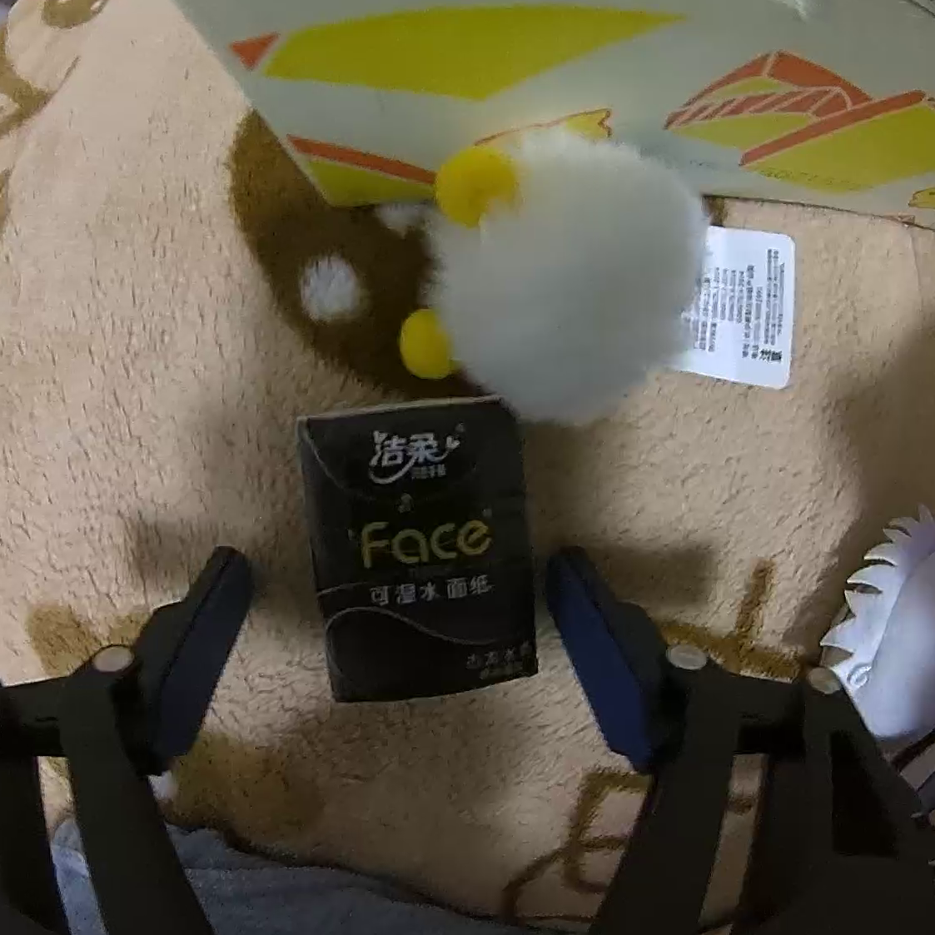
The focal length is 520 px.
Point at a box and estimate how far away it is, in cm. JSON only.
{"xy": [413, 495], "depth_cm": 10.2}
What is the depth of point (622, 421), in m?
0.114
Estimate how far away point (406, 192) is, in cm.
10.9
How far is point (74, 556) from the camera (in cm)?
13.1
